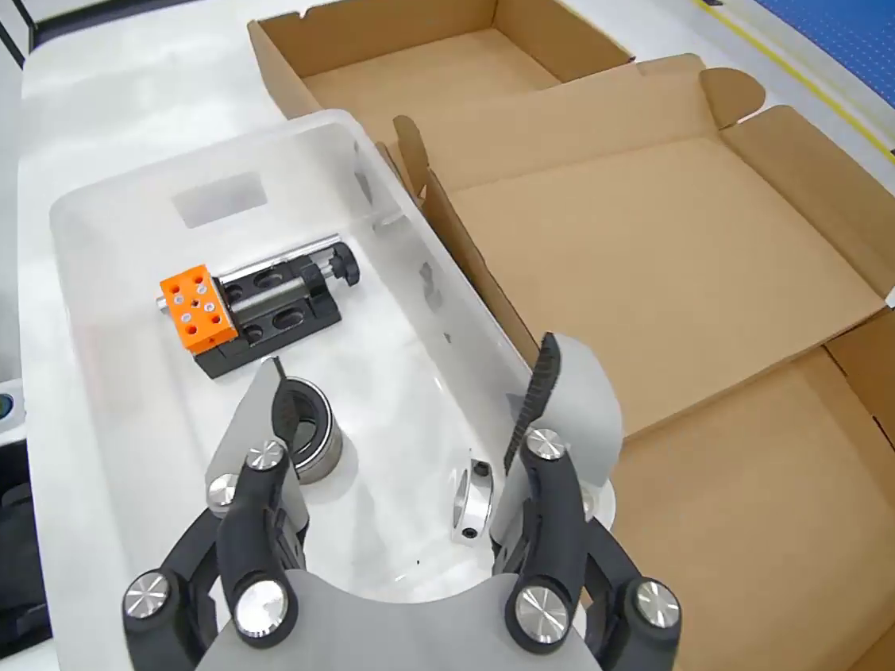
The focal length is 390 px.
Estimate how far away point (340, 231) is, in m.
0.339
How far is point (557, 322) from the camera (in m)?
0.244
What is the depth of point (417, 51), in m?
0.444
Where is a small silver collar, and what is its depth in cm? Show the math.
Position in the image: (474, 511)
Edge pixels: (467, 542), (480, 460)
Apparent span = sqrt((480 - 467)^2 + (542 - 460)^2) = 83 px
Physical span: about 5.1 cm
Depth = focal length * physical span / apparent span = 390 * 5.1 / 83 = 24.0 cm
